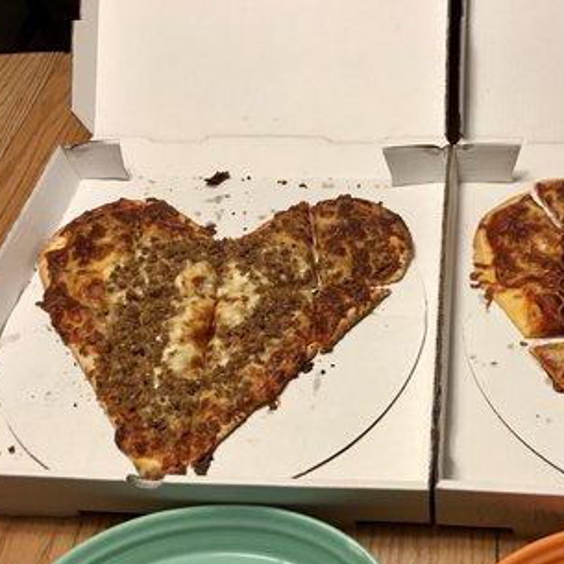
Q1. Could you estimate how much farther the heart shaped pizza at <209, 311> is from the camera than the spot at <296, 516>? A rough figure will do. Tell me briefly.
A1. 0.19 metres.

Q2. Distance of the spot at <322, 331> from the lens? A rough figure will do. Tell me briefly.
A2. Roughly 1.22 metres.

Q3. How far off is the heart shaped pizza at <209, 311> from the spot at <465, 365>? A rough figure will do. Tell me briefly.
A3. My estimate is 0.23 metres.

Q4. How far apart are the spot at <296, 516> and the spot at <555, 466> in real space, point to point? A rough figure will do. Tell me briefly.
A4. That's roughly 0.22 metres.

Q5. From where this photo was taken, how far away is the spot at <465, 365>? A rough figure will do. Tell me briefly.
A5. That's 1.19 metres.

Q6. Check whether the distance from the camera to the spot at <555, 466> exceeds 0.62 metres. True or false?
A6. True

